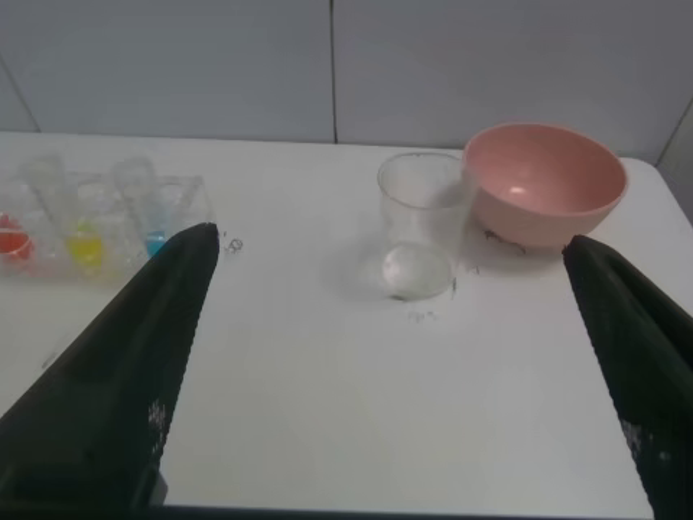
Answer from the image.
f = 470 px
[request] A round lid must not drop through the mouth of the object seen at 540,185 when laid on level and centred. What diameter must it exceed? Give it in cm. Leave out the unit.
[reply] 14
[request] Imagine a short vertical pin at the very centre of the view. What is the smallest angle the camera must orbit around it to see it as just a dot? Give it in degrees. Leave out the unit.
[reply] 44
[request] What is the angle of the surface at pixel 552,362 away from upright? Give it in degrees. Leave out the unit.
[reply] 90
